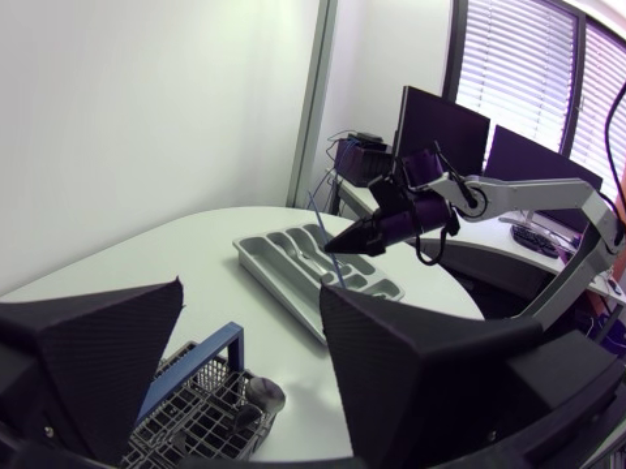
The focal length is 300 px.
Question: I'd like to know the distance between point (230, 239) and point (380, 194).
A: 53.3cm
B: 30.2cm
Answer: A

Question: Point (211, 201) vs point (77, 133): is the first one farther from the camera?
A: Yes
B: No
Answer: A

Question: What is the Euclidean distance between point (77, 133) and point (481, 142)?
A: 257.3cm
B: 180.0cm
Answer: B

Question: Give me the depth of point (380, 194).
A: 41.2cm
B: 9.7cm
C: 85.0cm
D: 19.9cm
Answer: A

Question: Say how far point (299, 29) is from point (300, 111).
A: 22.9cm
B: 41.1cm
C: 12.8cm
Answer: B

